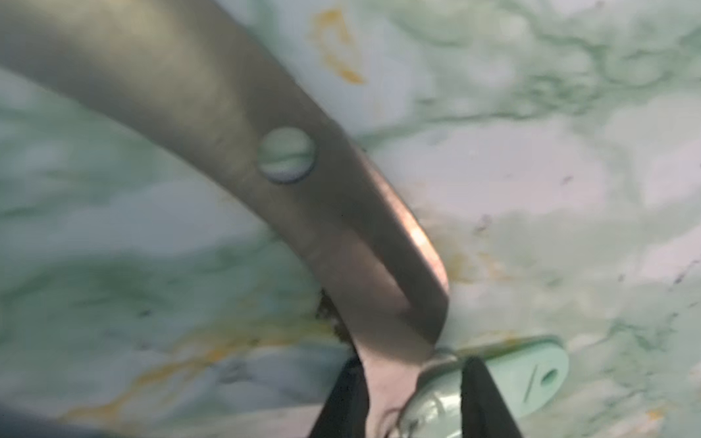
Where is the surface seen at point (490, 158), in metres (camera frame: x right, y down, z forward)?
(0.027, -0.011, 0.081)

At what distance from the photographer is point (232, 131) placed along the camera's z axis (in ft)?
0.22

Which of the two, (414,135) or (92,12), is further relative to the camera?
(414,135)

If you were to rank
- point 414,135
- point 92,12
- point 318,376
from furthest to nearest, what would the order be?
point 318,376
point 414,135
point 92,12

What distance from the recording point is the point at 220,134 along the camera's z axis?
0.217ft

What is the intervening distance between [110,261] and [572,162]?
3.32 inches

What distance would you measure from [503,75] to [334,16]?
0.103 ft

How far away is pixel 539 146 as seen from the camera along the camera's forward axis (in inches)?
3.23

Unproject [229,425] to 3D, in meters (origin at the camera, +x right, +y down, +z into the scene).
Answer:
(-0.023, 0.037, 0.101)

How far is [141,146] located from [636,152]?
0.10m

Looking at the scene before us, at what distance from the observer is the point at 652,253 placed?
0.357 ft

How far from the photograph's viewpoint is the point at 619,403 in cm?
14.3

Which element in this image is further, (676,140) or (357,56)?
(676,140)

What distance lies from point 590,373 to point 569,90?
0.09 metres

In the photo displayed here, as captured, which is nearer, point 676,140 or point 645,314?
point 676,140

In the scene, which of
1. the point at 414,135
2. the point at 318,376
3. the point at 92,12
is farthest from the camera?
the point at 318,376

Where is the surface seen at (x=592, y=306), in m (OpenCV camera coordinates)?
(0.063, 0.021, 0.113)

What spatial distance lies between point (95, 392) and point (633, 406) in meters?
0.15

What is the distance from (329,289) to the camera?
8.7 centimetres

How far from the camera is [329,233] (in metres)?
0.08

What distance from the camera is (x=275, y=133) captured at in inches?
2.66

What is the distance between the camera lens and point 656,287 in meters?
0.12

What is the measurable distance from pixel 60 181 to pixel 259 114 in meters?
0.03
